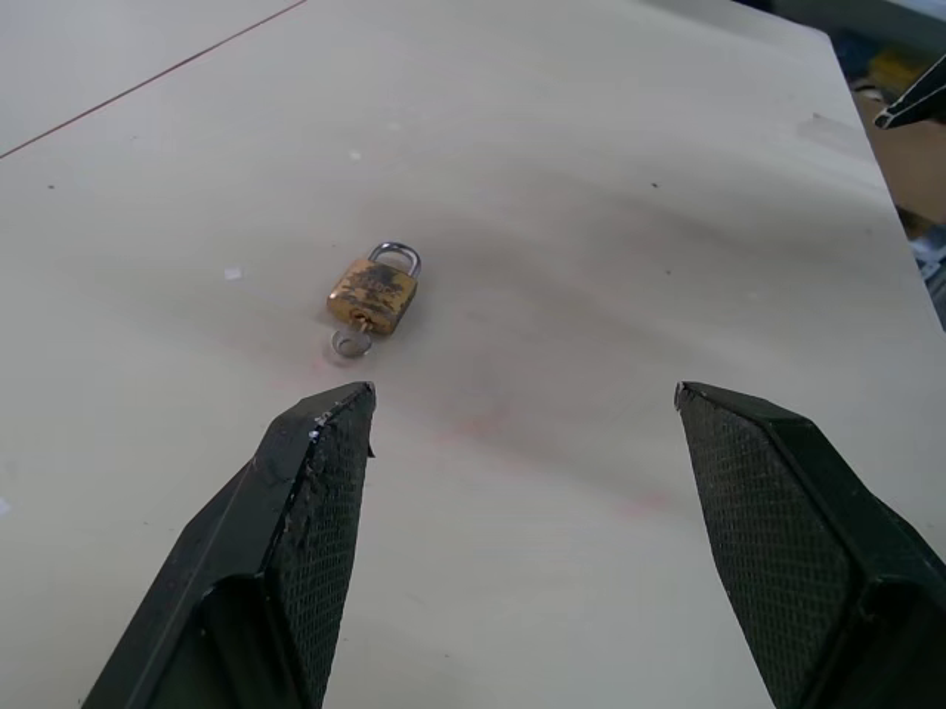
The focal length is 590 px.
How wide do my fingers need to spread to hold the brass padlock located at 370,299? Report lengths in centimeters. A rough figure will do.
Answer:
2 centimeters
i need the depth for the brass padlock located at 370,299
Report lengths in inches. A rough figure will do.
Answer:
7 inches
